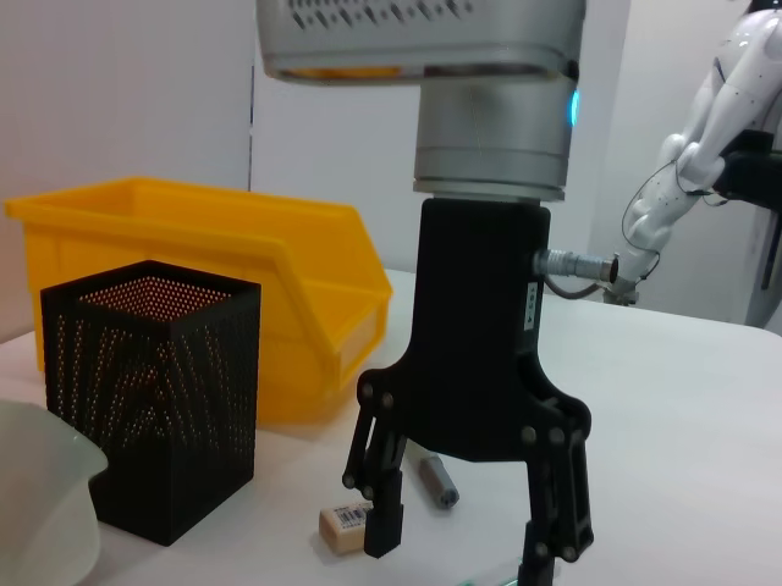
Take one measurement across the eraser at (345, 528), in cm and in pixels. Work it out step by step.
Actual size: about 2.3 cm
Edge pixels: (345, 506), (345, 554)
Size in pixels = 554 - 506 = 48 px
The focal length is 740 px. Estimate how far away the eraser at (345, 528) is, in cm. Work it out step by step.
Distance = focal length * actual size / size in pixels = 740 * 2.3 / 48 = 35.5 cm
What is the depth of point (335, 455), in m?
0.433
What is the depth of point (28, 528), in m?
0.305
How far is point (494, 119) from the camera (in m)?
0.228
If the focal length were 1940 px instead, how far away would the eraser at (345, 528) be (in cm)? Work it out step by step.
Distance = focal length * actual size / size in pixels = 1940 * 2.3 / 48 = 93.0 cm
